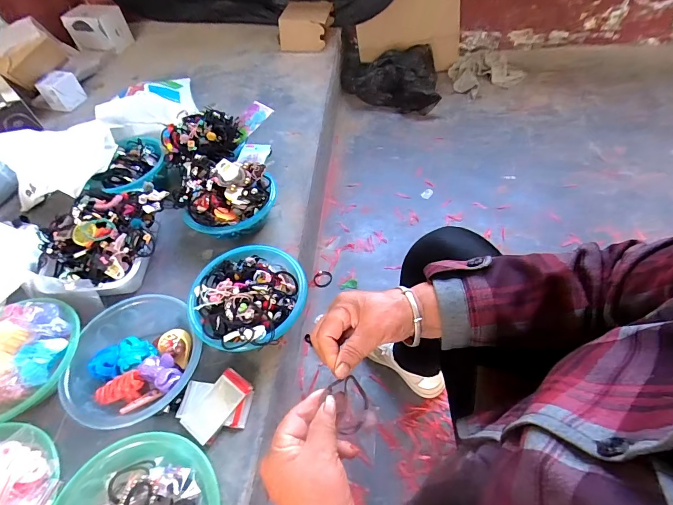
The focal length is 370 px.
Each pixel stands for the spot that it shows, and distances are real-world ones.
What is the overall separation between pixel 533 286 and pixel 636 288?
0.081m

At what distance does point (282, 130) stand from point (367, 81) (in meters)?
0.536

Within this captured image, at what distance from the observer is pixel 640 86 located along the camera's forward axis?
4.792 ft

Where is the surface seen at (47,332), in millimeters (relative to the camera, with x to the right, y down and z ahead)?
(-524, 144, 666)

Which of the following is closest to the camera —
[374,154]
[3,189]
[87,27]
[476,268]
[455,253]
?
[476,268]

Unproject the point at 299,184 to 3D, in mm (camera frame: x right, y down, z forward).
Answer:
(-101, -187, 1011)

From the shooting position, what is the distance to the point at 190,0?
173.8 cm

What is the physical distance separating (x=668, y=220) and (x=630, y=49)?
3.159ft

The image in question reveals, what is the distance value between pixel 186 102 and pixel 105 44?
2.730 ft

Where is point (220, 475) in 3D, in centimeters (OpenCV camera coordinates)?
(-18.6, 35.8, 59.0)

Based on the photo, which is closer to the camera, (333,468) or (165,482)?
(333,468)

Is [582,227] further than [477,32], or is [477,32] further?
[477,32]

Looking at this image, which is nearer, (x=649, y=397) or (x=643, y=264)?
(x=649, y=397)

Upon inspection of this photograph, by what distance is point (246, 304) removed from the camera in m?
0.676

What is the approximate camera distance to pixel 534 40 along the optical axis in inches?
62.77

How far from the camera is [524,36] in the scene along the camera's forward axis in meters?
1.594

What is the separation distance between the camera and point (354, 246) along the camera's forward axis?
109.2cm

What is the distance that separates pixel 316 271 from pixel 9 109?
116.3 cm

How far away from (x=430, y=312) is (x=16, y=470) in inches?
24.45

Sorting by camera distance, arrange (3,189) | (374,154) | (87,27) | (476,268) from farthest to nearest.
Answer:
(87,27) → (374,154) → (3,189) → (476,268)

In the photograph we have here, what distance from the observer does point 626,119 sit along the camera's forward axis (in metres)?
1.337

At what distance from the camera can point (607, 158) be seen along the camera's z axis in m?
1.231

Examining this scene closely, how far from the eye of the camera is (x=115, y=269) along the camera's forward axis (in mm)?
755
